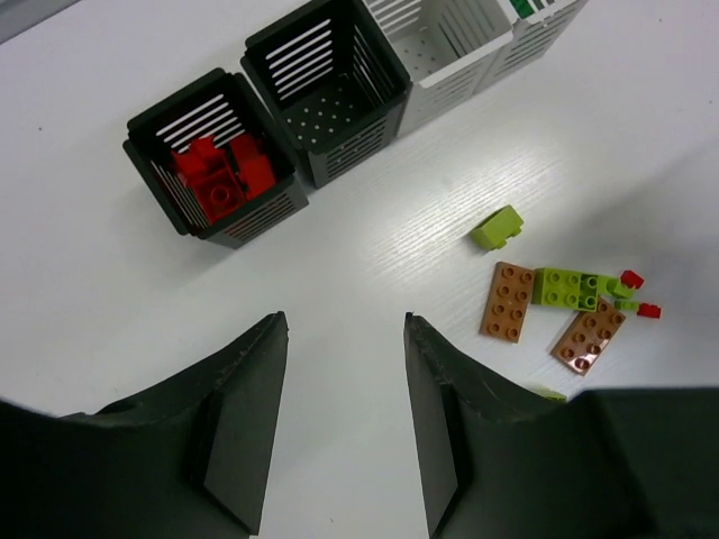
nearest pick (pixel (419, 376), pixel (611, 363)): pixel (419, 376)
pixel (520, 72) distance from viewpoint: 387 millimetres
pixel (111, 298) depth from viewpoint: 362 millimetres
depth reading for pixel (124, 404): 77 millimetres
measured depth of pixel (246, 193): 310 millimetres
